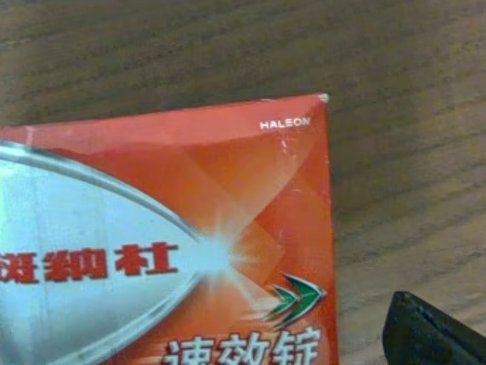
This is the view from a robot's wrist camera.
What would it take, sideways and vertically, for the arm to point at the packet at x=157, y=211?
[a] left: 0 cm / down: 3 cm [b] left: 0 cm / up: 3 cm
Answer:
b
